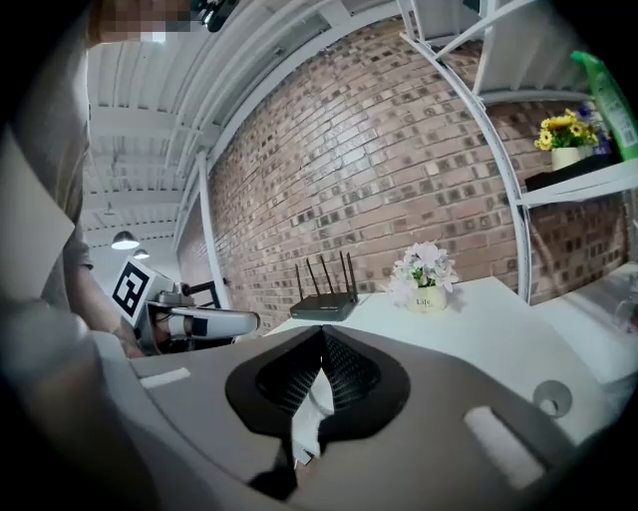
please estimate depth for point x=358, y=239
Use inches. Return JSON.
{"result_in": 27}
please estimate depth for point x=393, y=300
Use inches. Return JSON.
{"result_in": 20}
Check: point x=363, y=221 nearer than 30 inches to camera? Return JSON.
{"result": true}
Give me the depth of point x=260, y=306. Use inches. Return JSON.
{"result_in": 48}
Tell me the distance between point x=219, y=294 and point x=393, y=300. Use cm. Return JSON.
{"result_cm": 158}
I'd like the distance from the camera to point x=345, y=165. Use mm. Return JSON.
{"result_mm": 659}
